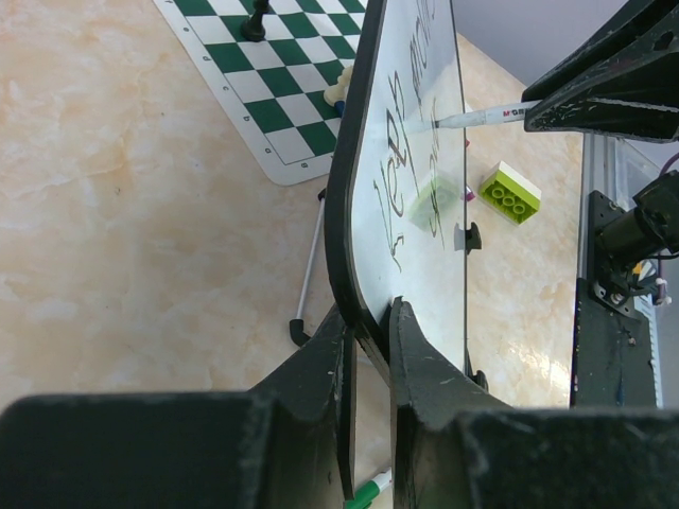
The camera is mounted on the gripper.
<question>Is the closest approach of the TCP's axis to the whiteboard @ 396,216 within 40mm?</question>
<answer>yes</answer>
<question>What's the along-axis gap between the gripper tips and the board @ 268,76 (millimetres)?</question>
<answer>350mm</answer>
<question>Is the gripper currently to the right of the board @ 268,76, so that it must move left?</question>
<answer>yes</answer>
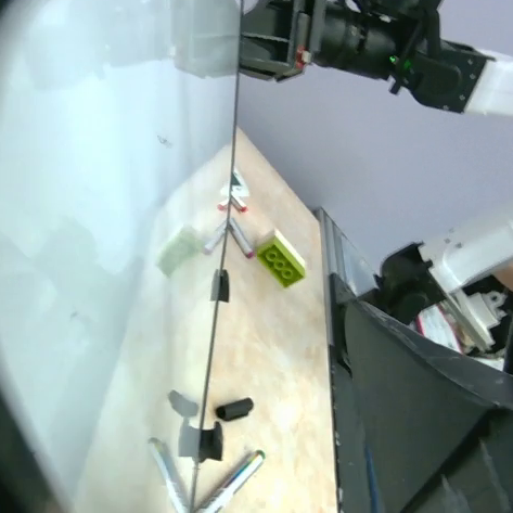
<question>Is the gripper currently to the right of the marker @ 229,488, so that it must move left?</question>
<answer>no</answer>
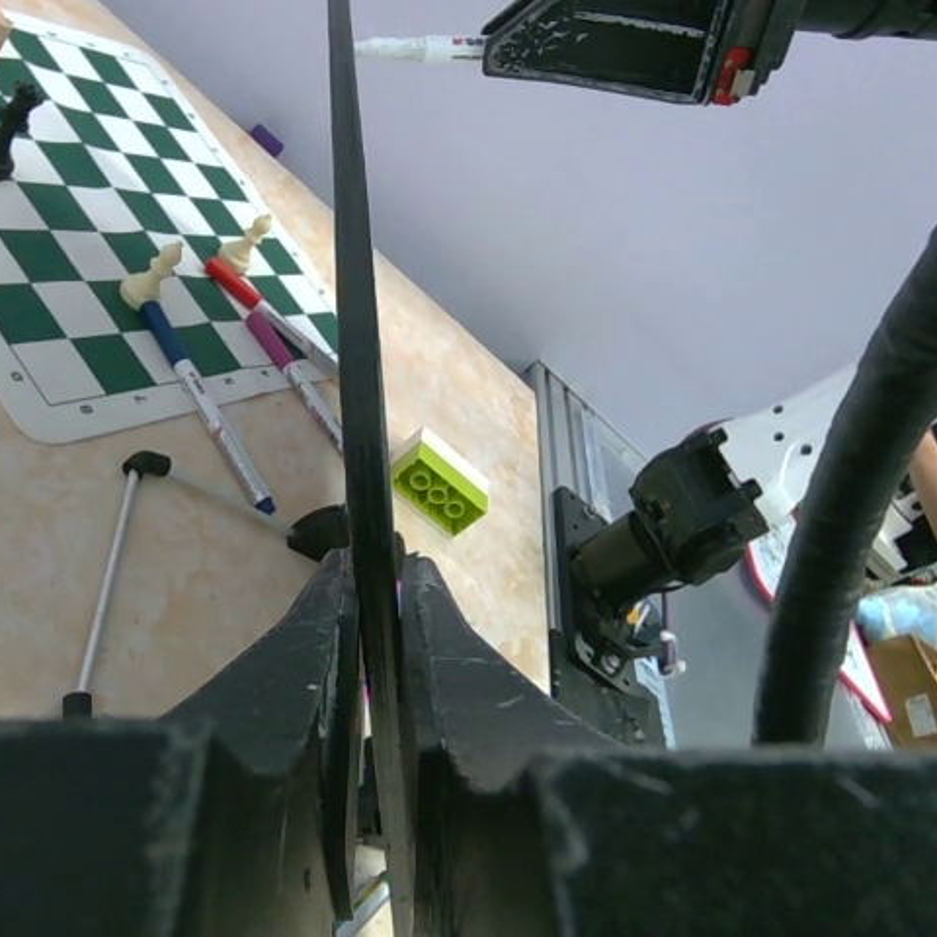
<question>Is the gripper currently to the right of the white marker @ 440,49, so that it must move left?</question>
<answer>no</answer>
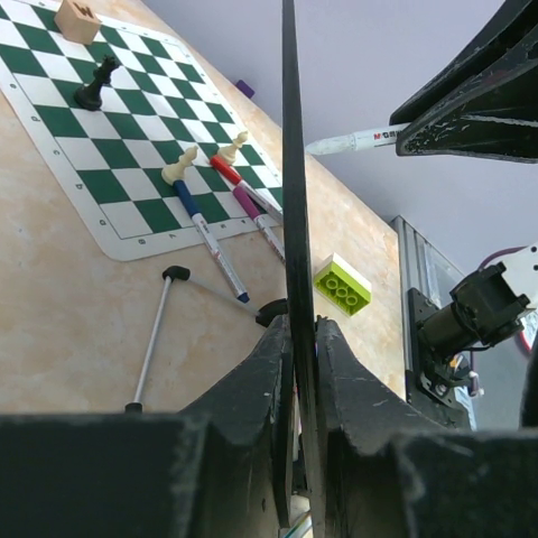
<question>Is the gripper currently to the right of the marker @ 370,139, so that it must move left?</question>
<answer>no</answer>
